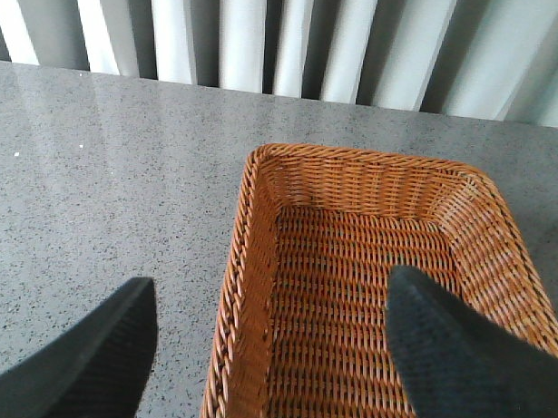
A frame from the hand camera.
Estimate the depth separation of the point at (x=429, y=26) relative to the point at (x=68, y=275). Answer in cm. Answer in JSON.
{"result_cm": 15.1}
